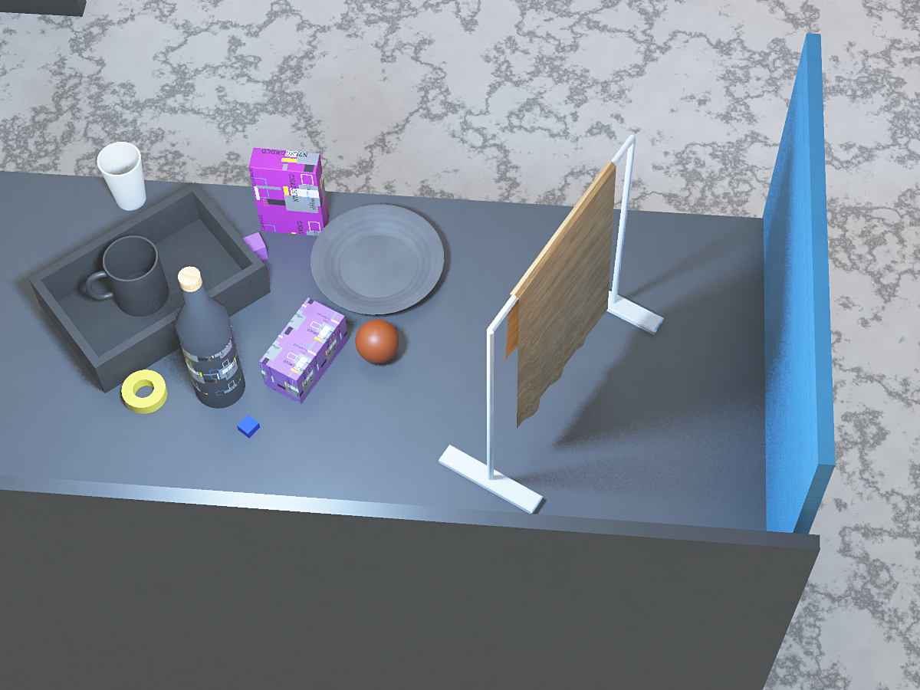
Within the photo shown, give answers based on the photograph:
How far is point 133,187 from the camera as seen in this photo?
2613 millimetres

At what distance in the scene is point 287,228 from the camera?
2.624m

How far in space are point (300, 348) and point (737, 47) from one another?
1.891 meters

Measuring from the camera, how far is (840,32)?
3959 mm

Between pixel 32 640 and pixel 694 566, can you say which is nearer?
pixel 694 566

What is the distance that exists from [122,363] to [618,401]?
29.30 inches

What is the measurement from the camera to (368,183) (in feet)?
12.288

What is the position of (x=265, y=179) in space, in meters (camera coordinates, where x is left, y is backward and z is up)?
(0.297, -2.519, 0.254)

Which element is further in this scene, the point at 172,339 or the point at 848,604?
the point at 848,604

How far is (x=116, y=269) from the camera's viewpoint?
2551 millimetres

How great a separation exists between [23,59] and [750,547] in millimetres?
2574

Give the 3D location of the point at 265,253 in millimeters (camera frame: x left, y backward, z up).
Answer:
(307, -2600, 145)

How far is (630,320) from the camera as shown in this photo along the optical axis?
99.59 inches

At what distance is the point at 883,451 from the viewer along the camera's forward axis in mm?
3367

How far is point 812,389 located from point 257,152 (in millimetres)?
958

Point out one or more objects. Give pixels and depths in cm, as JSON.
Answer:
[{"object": "box", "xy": [303, 350], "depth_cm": 243.8}, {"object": "bottle", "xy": [208, 344], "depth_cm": 231.8}]

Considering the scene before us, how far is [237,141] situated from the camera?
12.517ft

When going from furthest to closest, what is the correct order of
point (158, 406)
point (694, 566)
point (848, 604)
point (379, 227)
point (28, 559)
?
1. point (848, 604)
2. point (379, 227)
3. point (158, 406)
4. point (28, 559)
5. point (694, 566)
